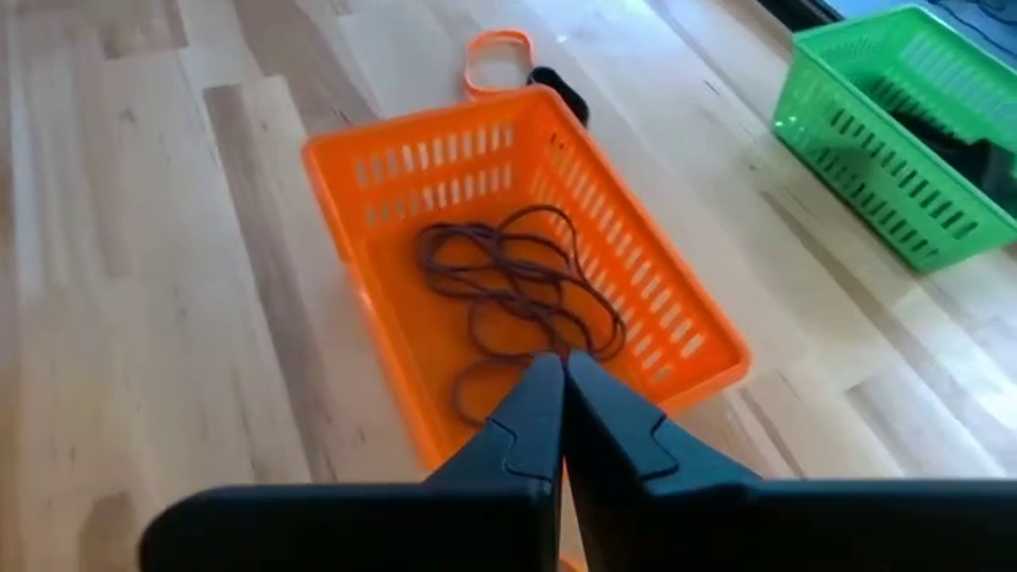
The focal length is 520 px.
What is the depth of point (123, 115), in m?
0.269
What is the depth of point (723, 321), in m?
0.179
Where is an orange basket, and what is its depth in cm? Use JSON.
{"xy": [474, 159], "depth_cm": 24.1}
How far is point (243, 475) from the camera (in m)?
0.187
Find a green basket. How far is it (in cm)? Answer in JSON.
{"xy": [881, 62], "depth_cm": 33.8}
